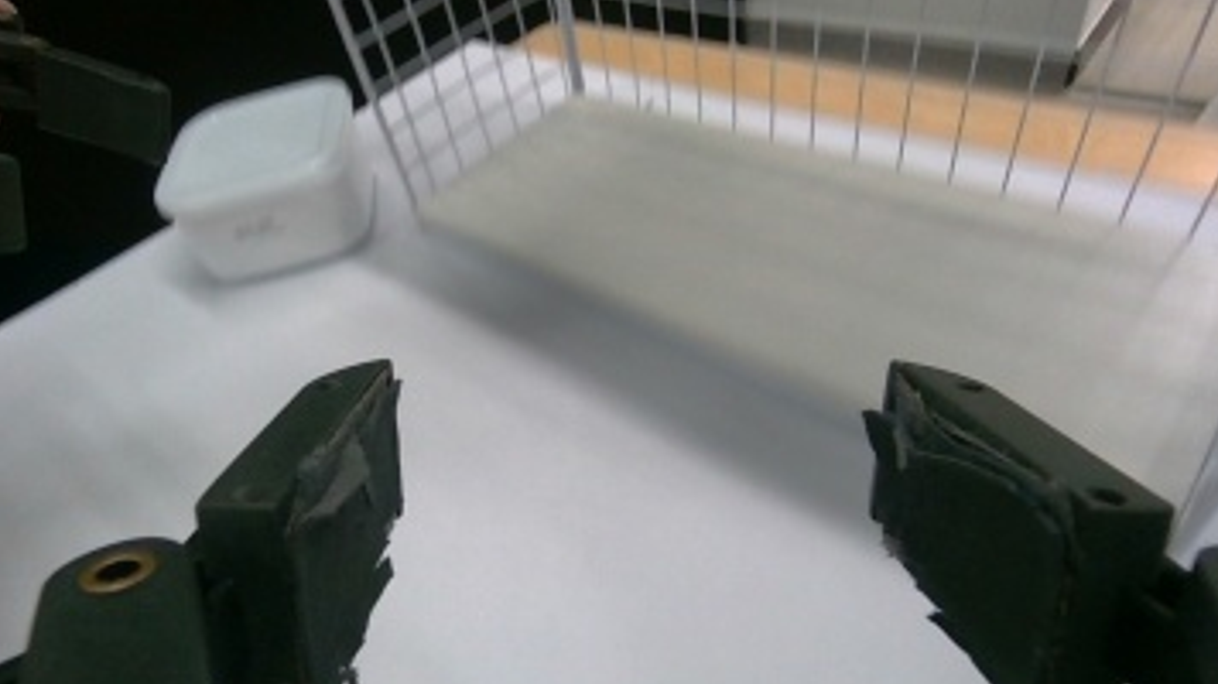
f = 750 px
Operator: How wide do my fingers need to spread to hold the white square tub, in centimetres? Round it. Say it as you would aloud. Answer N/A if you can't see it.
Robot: Twelve centimetres.
